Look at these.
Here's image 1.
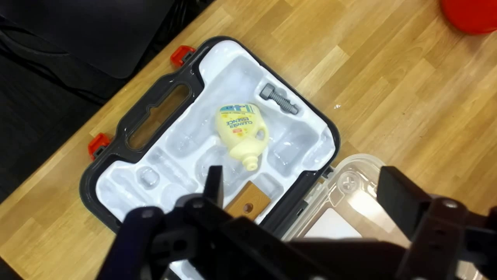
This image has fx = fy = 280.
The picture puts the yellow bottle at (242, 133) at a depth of 326 mm.
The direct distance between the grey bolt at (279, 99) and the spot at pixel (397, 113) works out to 200 mm.
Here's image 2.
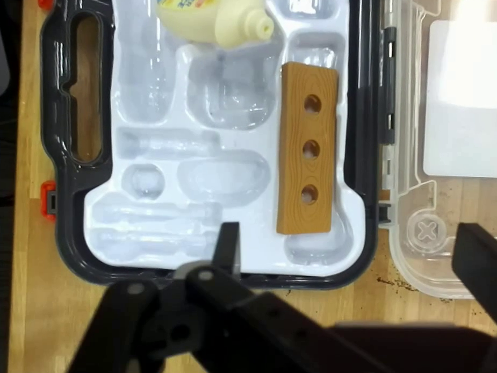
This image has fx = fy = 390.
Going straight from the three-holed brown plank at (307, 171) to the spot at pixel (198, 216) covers 81 mm.
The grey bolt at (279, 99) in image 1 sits 369 mm from the camera.
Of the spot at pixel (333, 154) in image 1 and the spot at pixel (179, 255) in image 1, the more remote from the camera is the spot at pixel (333, 154) in image 1.
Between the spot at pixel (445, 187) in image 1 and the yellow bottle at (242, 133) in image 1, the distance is 334 mm.
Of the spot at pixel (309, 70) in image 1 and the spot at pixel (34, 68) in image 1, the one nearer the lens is the spot at pixel (309, 70) in image 1.
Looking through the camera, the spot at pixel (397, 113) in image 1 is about 435 mm away.
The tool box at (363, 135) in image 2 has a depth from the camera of 269 mm.
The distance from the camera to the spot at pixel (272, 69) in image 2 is 272 mm.
